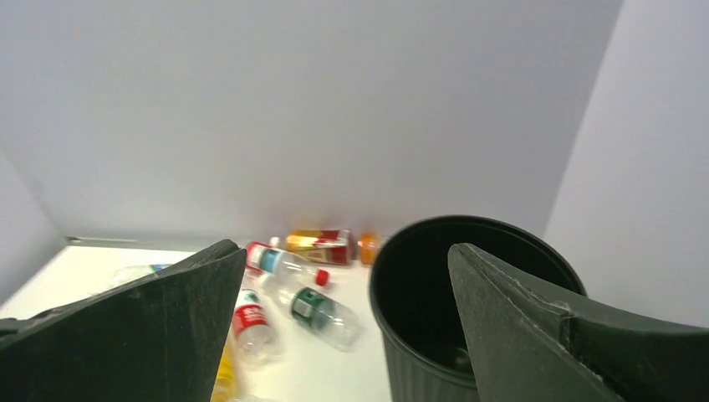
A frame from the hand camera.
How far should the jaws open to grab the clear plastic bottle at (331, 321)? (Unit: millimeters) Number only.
65
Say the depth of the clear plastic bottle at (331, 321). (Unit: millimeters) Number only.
642
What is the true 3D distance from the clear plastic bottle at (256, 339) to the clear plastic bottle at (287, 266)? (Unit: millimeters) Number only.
172
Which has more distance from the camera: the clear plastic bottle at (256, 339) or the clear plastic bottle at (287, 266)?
clear plastic bottle at (287, 266)
